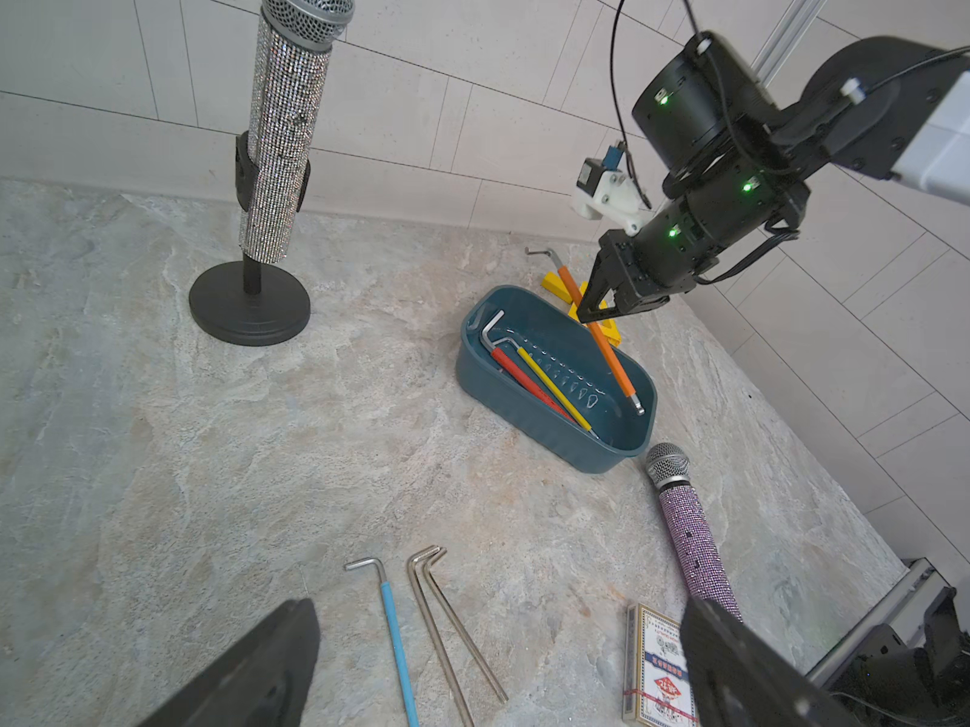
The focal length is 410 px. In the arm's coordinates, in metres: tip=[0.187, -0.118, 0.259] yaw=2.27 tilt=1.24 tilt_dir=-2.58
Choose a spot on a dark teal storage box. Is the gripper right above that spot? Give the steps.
Dark teal storage box: pixel (504, 390)
Spot straight below the gripper: (367, 719)
Offset right in the picture ≈ 0.081 m
Offset up in the picture ≈ 0.256 m
Picture right, in the arm's axes = (cos(yaw), sin(yaw)) = (cos(2.27), sin(2.27)) = (-0.644, 0.765)
Picture up, in the arm's axes = (-sin(yaw), cos(yaw)) = (-0.765, -0.644)
Move = offset right · picture right + offset up · picture up = 0.081 · (-0.644, 0.765) + 0.256 · (-0.765, -0.644) = (-0.248, -0.103) m
Target = tip + move = (0.187, -0.118) + (-0.248, -0.103) = (-0.061, -0.221) m
Distance to move = √((-0.248)² + (-0.103)²) = 0.269 m
Lined up (within 0.02 m)? 0.269 ≥ 0.02, so no
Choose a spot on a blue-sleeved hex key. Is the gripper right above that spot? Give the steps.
Blue-sleeved hex key: pixel (394, 635)
Spot straight below the gripper: (367, 719)
Offset right in the picture ≈ 0.009 m
Offset up in the picture ≈ 0.045 m
Picture right, in the arm's axes = (cos(yaw), sin(yaw)) = (cos(2.27), sin(2.27)) = (-0.644, 0.765)
Picture up, in the arm's axes = (-sin(yaw), cos(yaw)) = (-0.765, -0.644)
Move = offset right · picture right + offset up · picture up = 0.009 · (-0.644, 0.765) + 0.045 · (-0.765, -0.644) = (-0.040, -0.022) m
Target = tip + move = (0.187, -0.118) + (-0.040, -0.022) = (0.147, -0.140) m
Distance to move = √((-0.040)² + (-0.022)²) = 0.046 m
Lined up (within 0.02 m)? 0.046 ≥ 0.02, so no
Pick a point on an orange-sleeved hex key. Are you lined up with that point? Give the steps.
Orange-sleeved hex key: pixel (611, 359)
Spot straight below the gripper: (367, 719)
Offset right in the picture ≈ 0.206 m
Offset up in the picture ≈ 0.315 m
Picture right, in the arm's axes = (cos(yaw), sin(yaw)) = (cos(2.27), sin(2.27)) = (-0.644, 0.765)
Picture up, in the arm's axes = (-sin(yaw), cos(yaw)) = (-0.765, -0.644)
Move = offset right · picture right + offset up · picture up = 0.206 · (-0.644, 0.765) + 0.315 · (-0.765, -0.644) = (-0.374, -0.045) m
Target = tip + move = (0.187, -0.118) + (-0.374, -0.045) = (-0.187, -0.163) m
Distance to move = √((-0.374)² + (-0.045)²) = 0.377 m
Lined up (within 0.02 m)? 0.377 ≥ 0.02, so no
